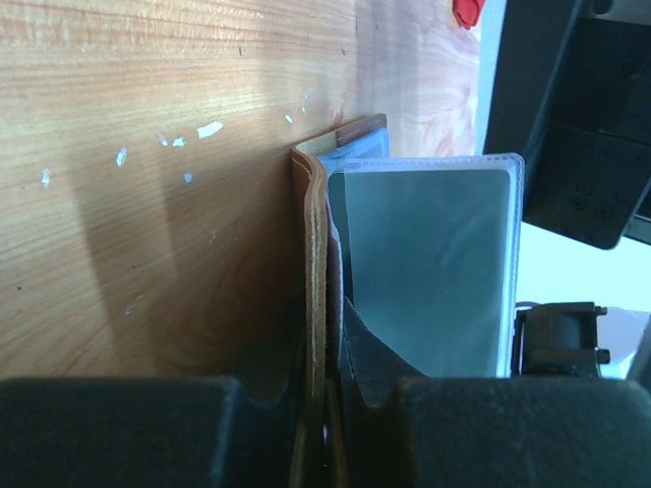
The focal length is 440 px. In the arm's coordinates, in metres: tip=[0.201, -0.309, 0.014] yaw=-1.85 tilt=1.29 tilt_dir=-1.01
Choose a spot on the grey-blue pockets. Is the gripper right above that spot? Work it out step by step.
Grey-blue pockets: at (427, 254)
Spot straight below the gripper: (325, 303)
Error right in the image ≈ 0.000 m
Error up in the image ≈ 0.019 m
Image right, in the arm's axes = (cos(yaw), sin(yaw)) = (cos(-1.85), sin(-1.85)) = (-0.276, -0.961)
Image up, in the arm's axes = (-sin(yaw), cos(yaw)) = (0.961, -0.276)
Move = error right × image right + error up × image up = 0.000 × (-0.276, -0.961) + 0.019 × (0.961, -0.276) = (0.018, -0.005) m
New position = tip + move = (0.201, -0.309) + (0.018, -0.005) = (0.219, -0.314) m
Distance to move = √(0.018² + (-0.005)²) = 0.019 m
Lined up (within 0.02 m)? 0.019 < 0.02, so yes
